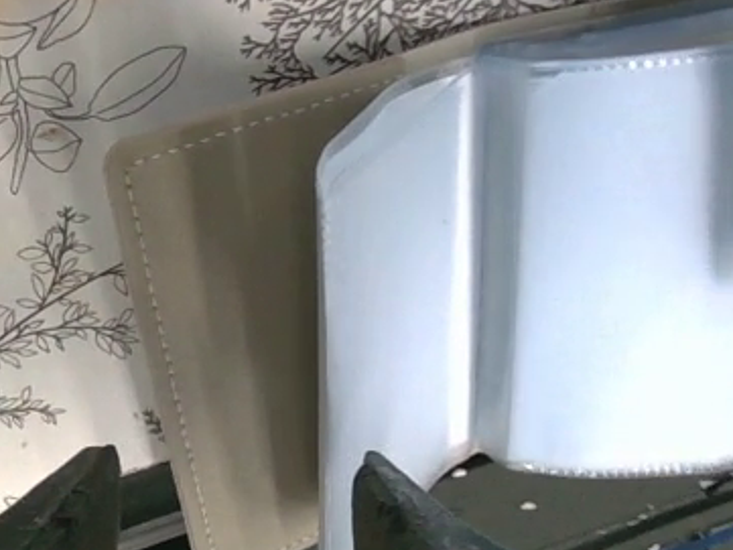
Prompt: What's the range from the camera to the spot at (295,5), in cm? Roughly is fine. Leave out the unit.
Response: 16

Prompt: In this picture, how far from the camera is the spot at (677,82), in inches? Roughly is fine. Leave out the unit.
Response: 7

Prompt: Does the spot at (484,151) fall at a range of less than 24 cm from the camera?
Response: yes

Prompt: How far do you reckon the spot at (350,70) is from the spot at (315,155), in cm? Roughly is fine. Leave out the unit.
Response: 2

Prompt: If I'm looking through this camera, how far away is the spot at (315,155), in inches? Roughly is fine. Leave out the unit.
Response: 7

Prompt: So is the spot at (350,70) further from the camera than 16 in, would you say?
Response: no

